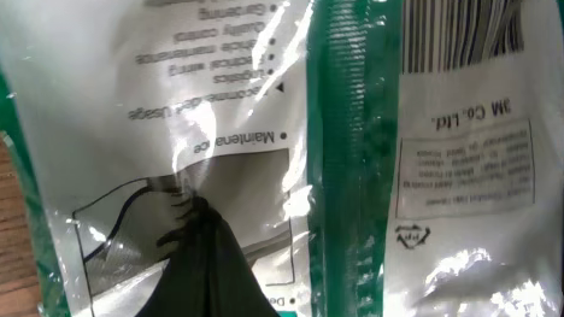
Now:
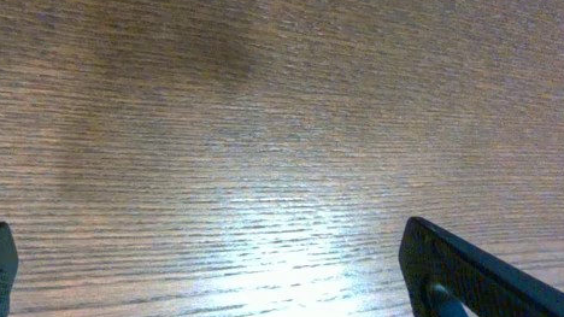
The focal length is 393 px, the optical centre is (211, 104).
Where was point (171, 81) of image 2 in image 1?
out of view
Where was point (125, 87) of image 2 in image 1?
out of view
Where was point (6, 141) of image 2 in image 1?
out of view
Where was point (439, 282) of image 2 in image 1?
on the gripper
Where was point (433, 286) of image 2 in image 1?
on the gripper
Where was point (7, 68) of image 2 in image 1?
out of view
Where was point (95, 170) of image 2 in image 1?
out of view
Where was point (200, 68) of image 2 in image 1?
out of view
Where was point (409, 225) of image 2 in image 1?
on the gripper
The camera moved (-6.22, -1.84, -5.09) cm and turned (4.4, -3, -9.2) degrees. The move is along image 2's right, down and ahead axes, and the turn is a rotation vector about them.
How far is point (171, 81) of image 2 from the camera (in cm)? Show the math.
Same point in image 1: out of view, so can't triangulate
Estimated depth ≈ 11.8 cm
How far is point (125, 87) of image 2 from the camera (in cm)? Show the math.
Same point in image 1: out of view, so can't triangulate
Estimated depth ≈ 11.5 cm
